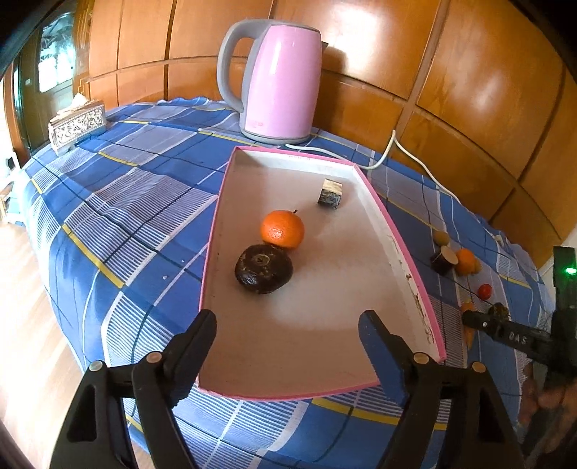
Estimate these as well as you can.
Measure the dark wrinkled round fruit near (263,269) to the shallow pink-rimmed white cardboard tray near (393,232), straight line. Roughly is fine.
15 centimeters
Tell me which of the shallow pink-rimmed white cardboard tray and the round orange tangerine sits nearer to the lens.
the round orange tangerine
Please compute the straight-line distance between the round orange tangerine near (282,229) and the pink electric kettle near (277,83). Roughly is fine.
28 centimeters
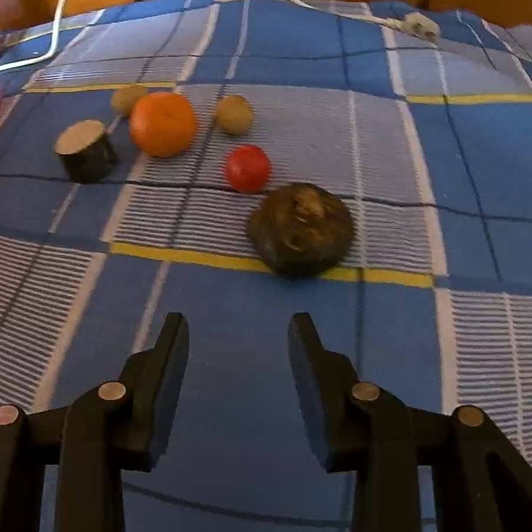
Measure the dark lumpy fruit near (299,228) to the red tomato near (248,167), straight line. Roughly is fine.
5 centimeters
Tell me which of the blue checked cloth and the red tomato sits nearer to the lens.
the blue checked cloth
